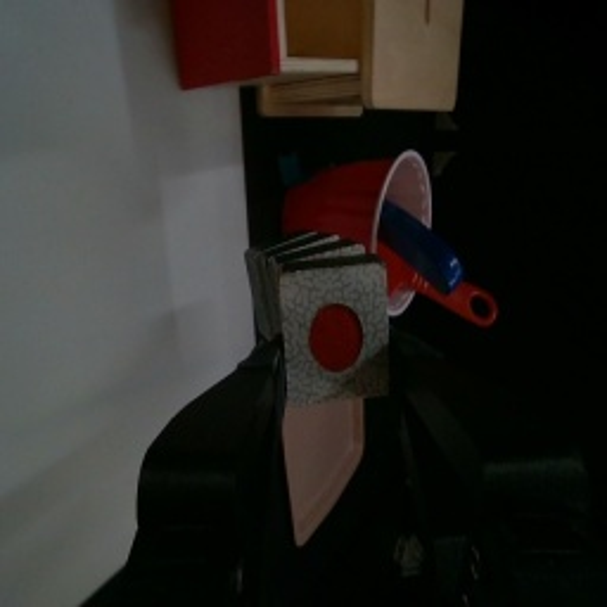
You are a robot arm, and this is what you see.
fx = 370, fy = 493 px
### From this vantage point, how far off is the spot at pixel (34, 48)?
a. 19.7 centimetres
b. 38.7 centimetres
a

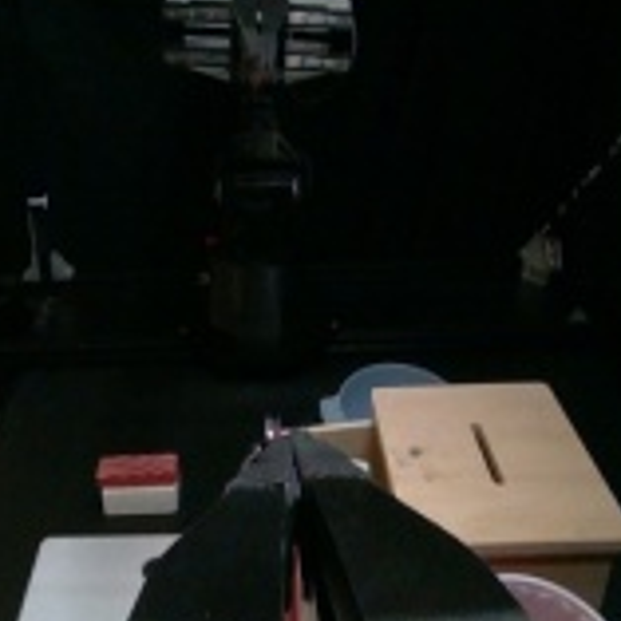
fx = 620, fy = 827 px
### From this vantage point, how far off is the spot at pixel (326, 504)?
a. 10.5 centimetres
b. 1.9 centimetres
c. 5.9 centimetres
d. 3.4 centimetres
a

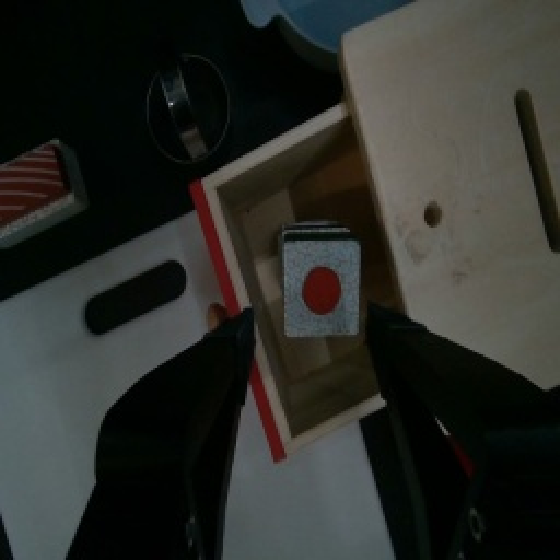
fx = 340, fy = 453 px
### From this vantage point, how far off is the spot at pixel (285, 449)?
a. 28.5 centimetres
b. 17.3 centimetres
b

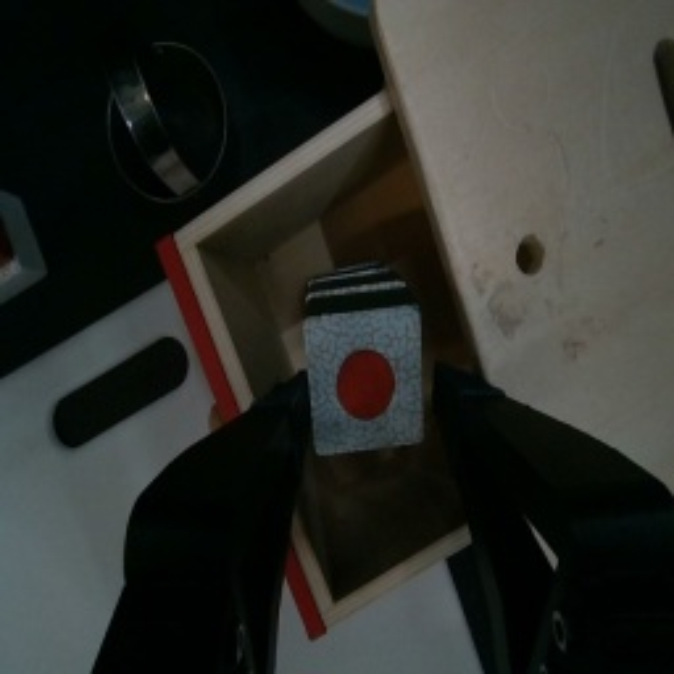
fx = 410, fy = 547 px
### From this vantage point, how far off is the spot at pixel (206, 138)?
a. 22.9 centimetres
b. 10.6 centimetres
a

